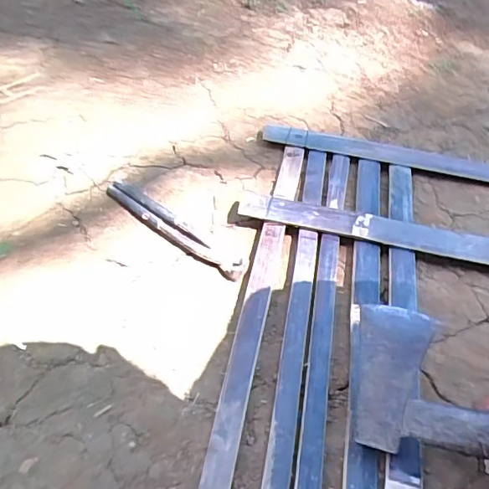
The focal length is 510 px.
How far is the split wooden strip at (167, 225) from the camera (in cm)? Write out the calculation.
Opposite edges: (108, 186), (243, 273)
Real size ≈ 19.7 cm
Size in pixels = √((243 − 108)² + (273 − 186)²) = 161 px
Depth = focal length × real size ÷ size in pixels = 510 × 19.7 ÷ 161 = 62.4 cm
